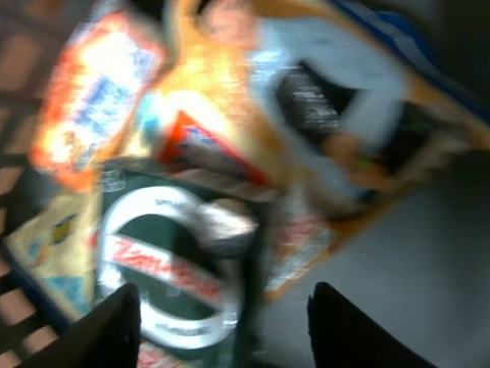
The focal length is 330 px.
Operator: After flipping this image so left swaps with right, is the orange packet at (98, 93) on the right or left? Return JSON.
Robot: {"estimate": "right"}
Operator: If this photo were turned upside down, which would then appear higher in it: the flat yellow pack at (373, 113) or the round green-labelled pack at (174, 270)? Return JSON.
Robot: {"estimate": "the round green-labelled pack"}
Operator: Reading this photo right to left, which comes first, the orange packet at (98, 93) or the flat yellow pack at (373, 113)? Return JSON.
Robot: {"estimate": "the flat yellow pack"}
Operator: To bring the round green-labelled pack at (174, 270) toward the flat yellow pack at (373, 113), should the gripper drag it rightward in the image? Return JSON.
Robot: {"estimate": "yes"}
